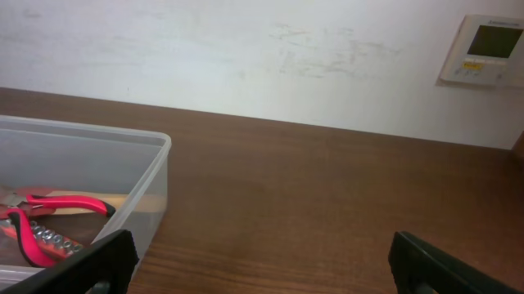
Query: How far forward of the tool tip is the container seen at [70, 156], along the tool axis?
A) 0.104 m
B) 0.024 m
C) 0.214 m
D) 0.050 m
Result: C
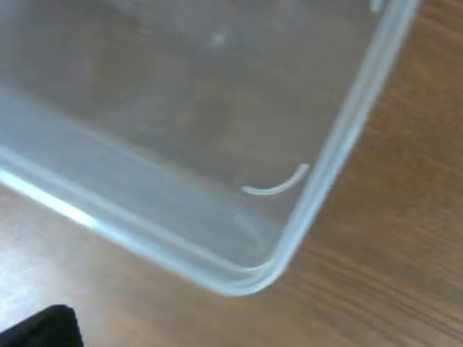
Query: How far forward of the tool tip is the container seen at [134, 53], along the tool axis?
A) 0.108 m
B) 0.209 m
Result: B
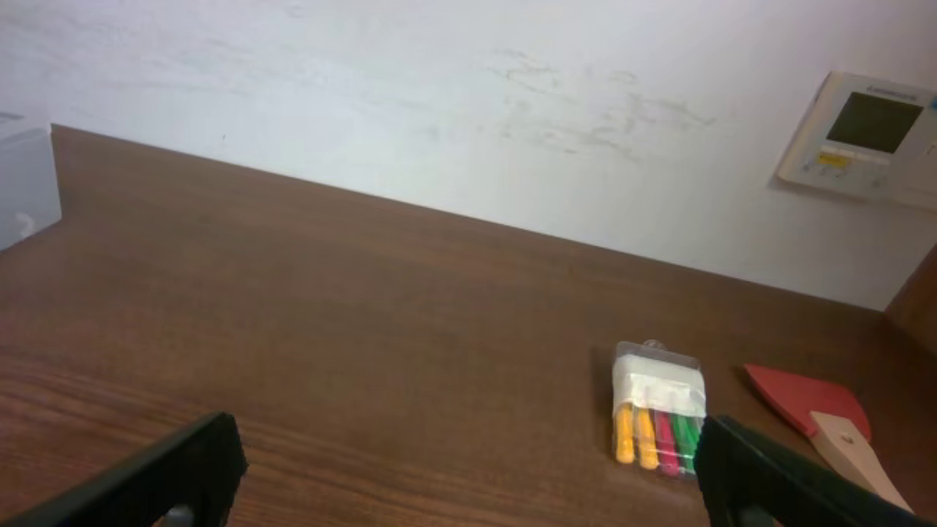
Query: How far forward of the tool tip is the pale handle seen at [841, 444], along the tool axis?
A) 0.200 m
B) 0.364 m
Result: A
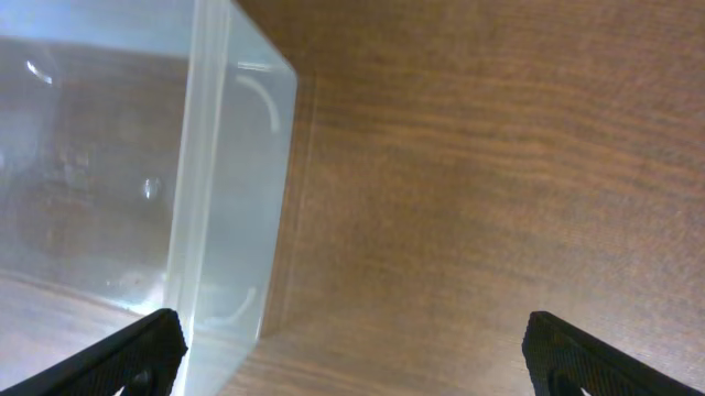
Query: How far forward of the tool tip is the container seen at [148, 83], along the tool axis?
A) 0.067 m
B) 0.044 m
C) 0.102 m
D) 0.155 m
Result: D
